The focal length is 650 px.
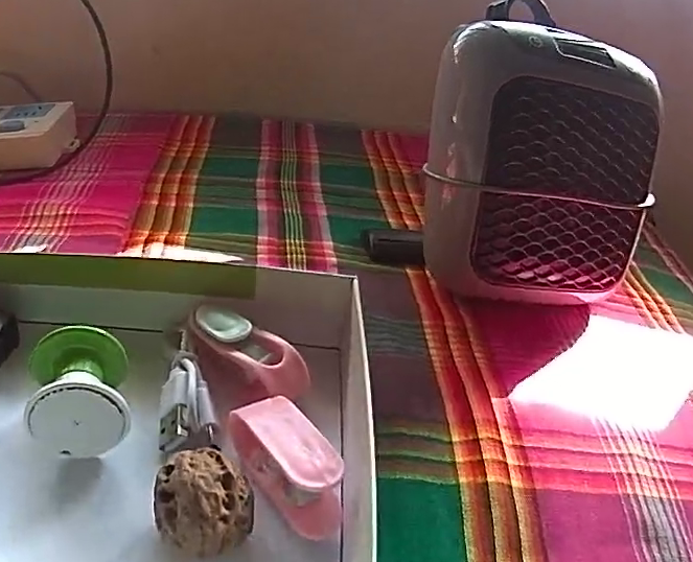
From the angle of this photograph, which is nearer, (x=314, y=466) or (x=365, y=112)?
(x=314, y=466)

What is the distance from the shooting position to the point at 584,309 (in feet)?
1.097

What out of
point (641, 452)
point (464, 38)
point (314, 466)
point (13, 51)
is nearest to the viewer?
point (314, 466)

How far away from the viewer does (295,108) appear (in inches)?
20.14

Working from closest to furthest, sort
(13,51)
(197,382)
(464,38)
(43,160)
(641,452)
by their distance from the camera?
(197,382), (641,452), (464,38), (43,160), (13,51)

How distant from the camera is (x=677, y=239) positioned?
472 millimetres

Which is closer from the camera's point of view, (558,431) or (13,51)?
(558,431)

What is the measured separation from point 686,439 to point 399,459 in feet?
0.482

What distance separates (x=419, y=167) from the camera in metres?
0.468

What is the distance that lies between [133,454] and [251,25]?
38.0 centimetres

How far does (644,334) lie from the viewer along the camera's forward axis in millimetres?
328

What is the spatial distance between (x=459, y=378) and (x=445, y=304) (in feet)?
0.175

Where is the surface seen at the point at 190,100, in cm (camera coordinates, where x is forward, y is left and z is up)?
(50.3, 11.8, 15.0)

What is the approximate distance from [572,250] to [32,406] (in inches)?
9.50

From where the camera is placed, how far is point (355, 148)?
0.475m

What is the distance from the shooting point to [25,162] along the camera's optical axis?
0.384 m

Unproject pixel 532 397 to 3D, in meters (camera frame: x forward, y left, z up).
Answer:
(0.263, -0.080, -0.045)

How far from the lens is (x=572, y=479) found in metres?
0.226

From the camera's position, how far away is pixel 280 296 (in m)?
0.244

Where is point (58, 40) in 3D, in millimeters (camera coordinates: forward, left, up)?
(464, 215, 208)

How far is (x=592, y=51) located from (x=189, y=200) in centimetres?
23.5

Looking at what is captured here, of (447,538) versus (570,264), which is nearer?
(447,538)

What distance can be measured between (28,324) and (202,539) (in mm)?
139
